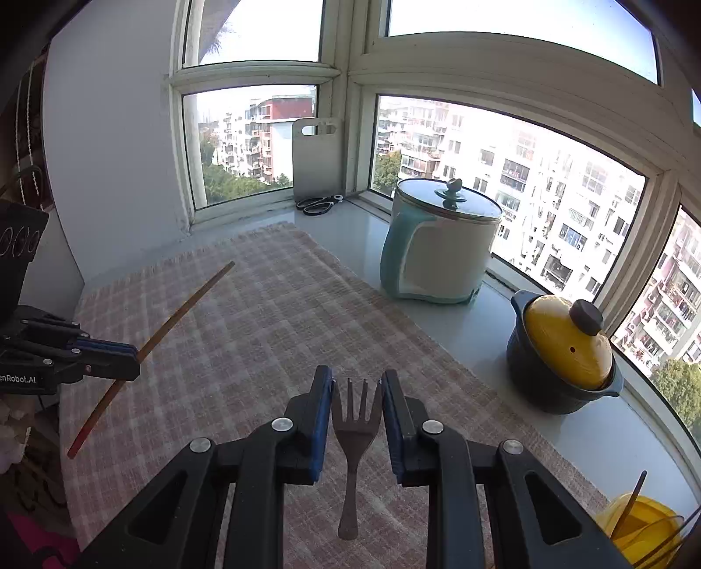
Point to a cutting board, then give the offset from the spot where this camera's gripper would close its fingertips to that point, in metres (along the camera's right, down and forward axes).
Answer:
(318,160), offset (-0.092, -0.414, 0.501)

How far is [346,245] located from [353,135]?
33.7 cm

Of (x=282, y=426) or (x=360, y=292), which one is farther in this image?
(x=360, y=292)

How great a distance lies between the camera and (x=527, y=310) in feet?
0.936

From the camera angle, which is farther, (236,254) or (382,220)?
(382,220)

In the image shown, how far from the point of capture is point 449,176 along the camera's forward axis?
0.508 meters

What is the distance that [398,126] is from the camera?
55.2 cm

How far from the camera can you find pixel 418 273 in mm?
364

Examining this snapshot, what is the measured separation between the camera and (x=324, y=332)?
344 mm

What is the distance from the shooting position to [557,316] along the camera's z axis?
25.0cm

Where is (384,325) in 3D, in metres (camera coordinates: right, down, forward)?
(0.042, 0.028, 0.359)

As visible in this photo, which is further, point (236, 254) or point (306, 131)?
point (306, 131)

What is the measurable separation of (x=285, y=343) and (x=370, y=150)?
1.901 ft

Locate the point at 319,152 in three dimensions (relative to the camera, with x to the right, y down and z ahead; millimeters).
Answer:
(-87, -395, 615)

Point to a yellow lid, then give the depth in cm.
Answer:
[565, 355], 21.7 cm

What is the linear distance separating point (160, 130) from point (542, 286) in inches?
32.03

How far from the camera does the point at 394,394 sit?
99 mm

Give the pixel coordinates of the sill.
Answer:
[613, 429]

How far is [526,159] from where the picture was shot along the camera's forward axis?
35.1cm

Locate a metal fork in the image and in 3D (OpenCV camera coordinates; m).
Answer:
(354,433), at (0.000, 0.054, 0.104)
